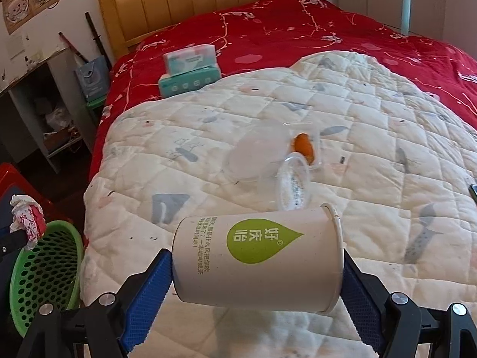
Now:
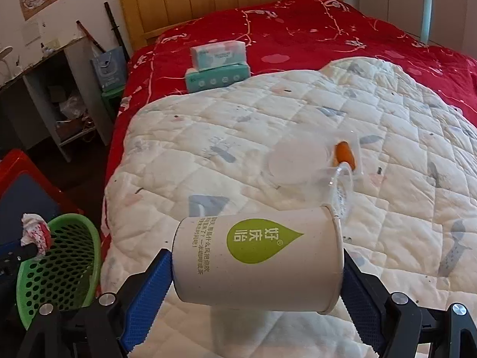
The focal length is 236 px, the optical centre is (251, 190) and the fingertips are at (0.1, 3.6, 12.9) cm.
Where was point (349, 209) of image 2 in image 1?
[308, 199]
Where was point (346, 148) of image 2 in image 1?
[305, 140]
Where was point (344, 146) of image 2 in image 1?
[303, 138]
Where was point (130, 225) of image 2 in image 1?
[102, 225]
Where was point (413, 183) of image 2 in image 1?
[379, 171]
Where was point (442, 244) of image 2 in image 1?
[409, 230]
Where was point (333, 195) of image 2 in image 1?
[283, 185]
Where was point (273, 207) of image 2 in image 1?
[231, 201]
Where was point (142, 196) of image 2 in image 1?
[113, 198]
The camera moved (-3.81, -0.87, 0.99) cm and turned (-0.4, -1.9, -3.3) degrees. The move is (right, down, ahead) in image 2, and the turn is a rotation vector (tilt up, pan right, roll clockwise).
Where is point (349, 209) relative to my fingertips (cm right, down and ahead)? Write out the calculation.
In image 1: (308, 199)
Lens distortion: too large to triangulate
Estimated depth ≈ 24.6 cm
Right of the camera ≈ 11.0 cm
Down from the camera ≈ 2.1 cm
Offset = (right, down, depth) - fingertips = (11.0, 2.1, 24.6) - (0.1, 3.6, 12.9) = (10.9, -1.5, 11.7) cm
Is that point where the fingertips would close? no
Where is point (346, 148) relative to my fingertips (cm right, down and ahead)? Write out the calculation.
In image 1: (305, 140)
Lens distortion: too large to triangulate
Estimated depth ≈ 27.8 cm
Right of the camera ≈ 12.0 cm
Down from the camera ≈ -5.3 cm
Offset = (right, down, depth) - fingertips = (12.0, -5.3, 27.8) - (0.1, 3.6, 12.9) = (11.9, -8.9, 14.9) cm
Is that point where the fingertips would close? no
